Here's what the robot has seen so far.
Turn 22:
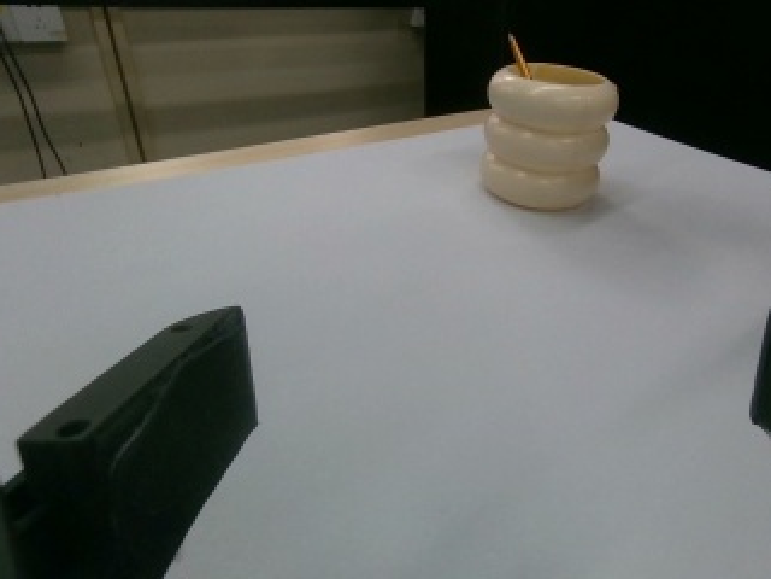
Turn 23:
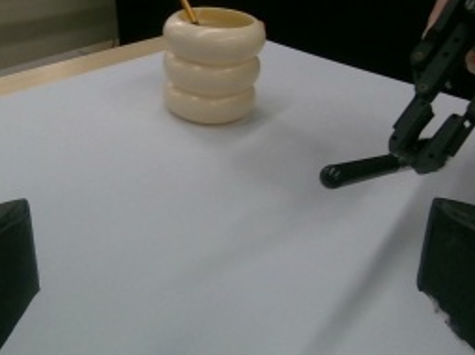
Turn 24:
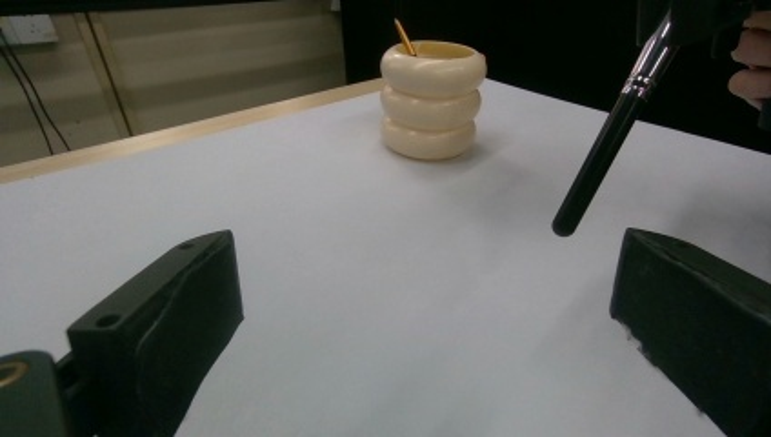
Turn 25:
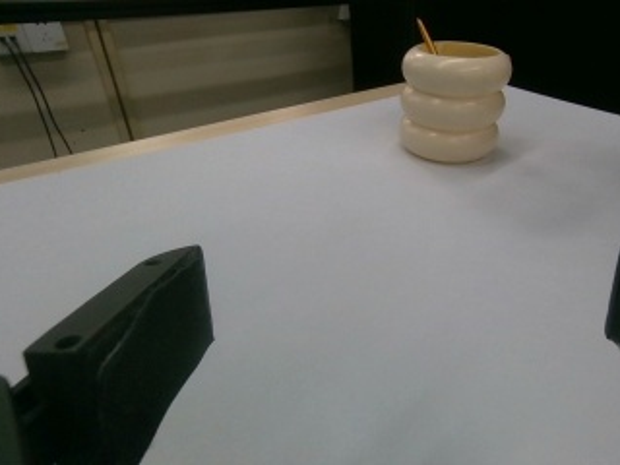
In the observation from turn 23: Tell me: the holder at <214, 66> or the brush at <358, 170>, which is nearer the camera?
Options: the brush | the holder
the brush
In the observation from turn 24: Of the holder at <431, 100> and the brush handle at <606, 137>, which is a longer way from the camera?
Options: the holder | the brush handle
the holder
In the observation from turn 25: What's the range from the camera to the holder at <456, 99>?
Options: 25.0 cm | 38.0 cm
38.0 cm
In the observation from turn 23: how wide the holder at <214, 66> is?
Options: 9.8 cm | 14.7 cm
9.8 cm
